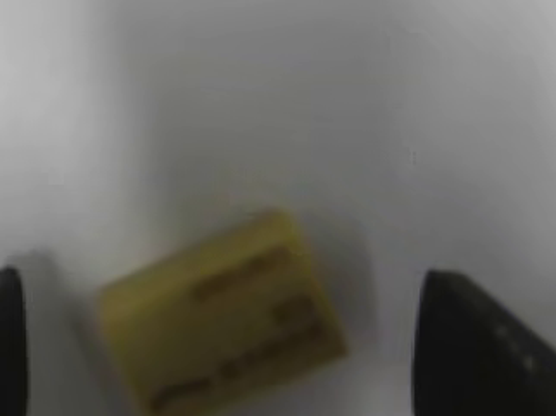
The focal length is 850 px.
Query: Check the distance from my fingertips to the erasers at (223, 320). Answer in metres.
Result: 0.003 metres
